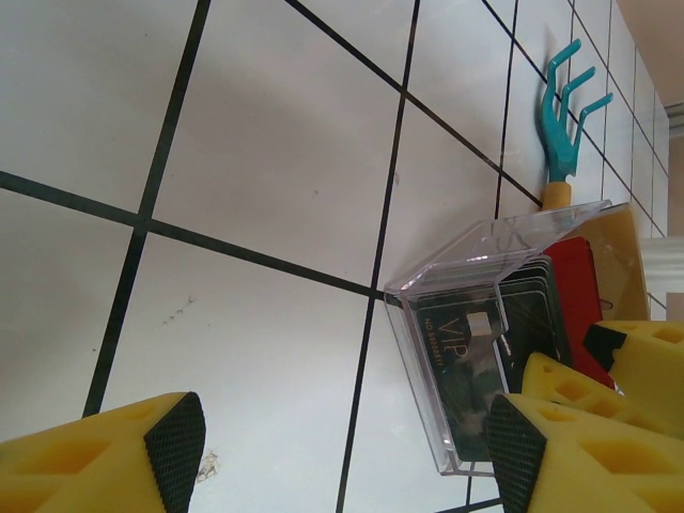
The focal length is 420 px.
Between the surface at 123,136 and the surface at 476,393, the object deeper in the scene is the surface at 476,393.
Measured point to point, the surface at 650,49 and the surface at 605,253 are 51.0 cm apart.
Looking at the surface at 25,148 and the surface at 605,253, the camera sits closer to the surface at 25,148.
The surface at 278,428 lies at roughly 15.1 cm from the camera.
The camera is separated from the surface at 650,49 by 55.9 cm.
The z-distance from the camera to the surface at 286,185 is 15.7 cm.
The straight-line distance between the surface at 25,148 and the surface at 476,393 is 18.8 cm.
